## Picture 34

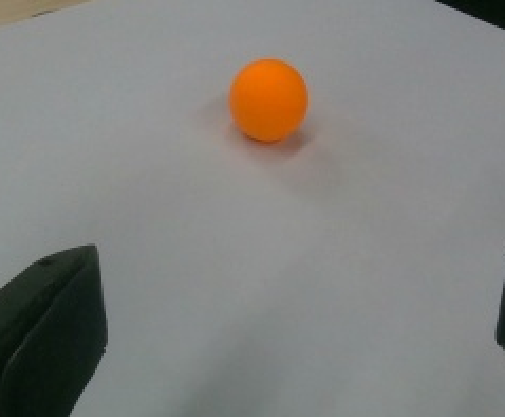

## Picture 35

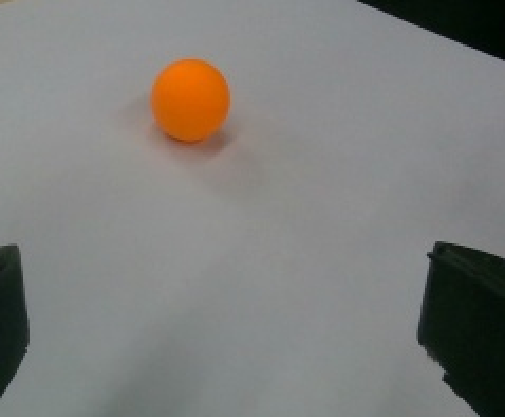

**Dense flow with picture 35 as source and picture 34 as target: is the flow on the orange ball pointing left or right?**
Right

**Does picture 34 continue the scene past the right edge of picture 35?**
No

